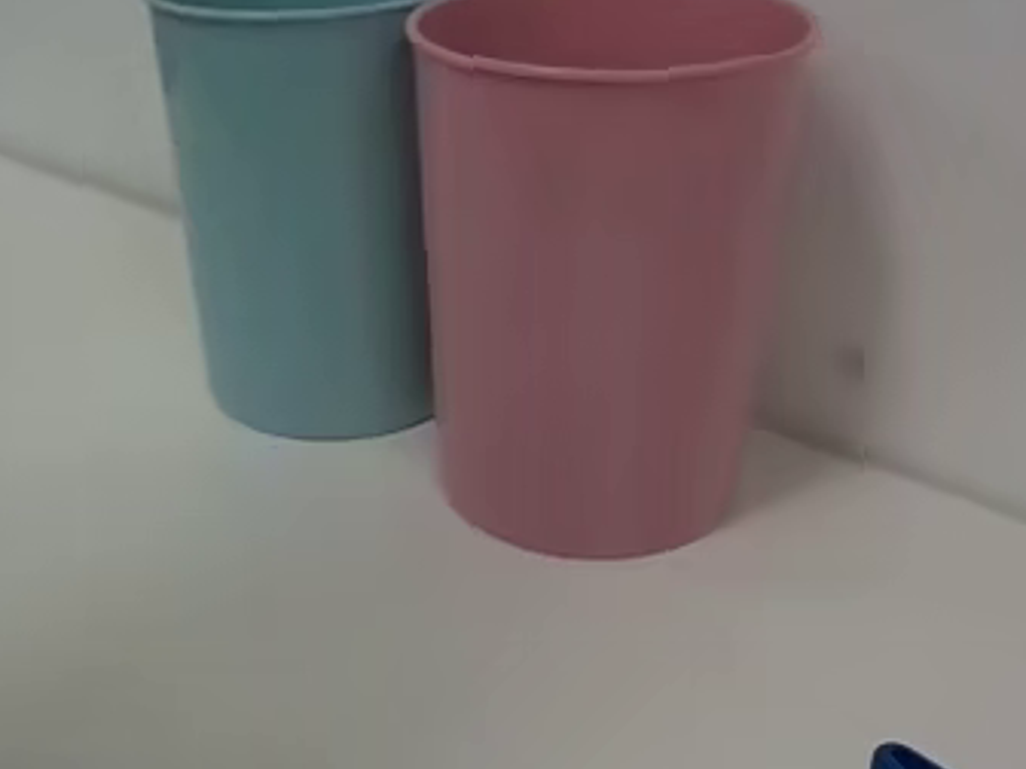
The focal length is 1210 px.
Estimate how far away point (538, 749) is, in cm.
44.7
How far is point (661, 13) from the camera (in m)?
0.546
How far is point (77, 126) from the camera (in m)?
0.945
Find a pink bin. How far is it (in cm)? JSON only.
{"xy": [600, 212], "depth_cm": 45.2}
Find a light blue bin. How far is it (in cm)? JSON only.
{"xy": [288, 102], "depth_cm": 53.4}
